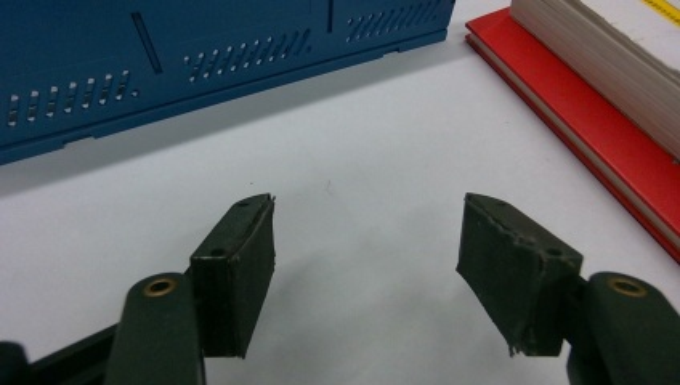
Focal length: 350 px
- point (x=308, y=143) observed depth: 6.1 in
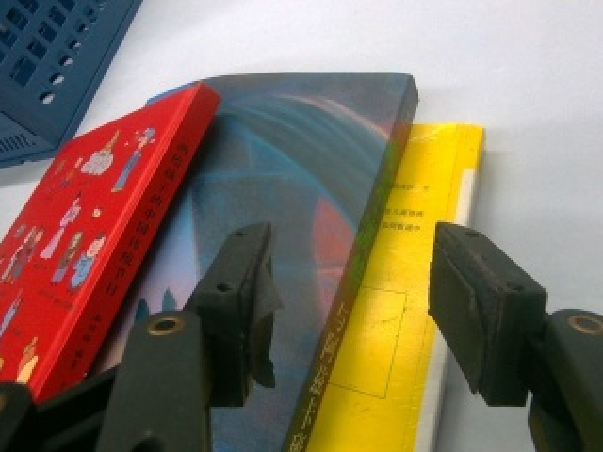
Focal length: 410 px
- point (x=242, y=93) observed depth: 7.4 in
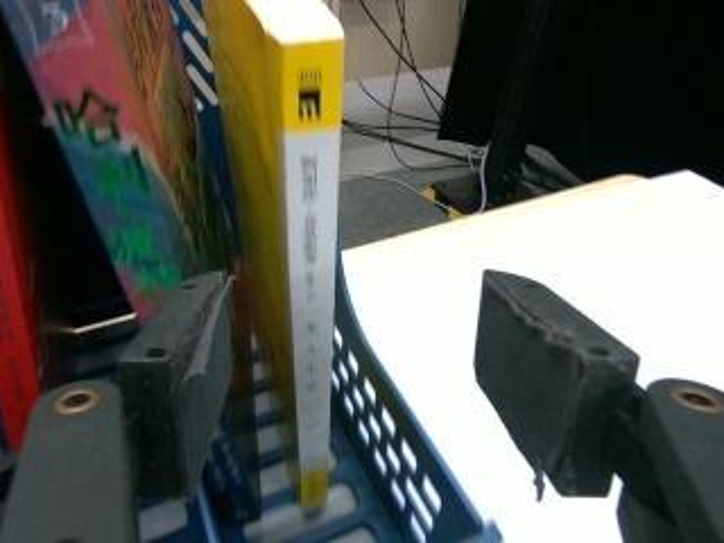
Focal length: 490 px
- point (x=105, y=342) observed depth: 12.3 in
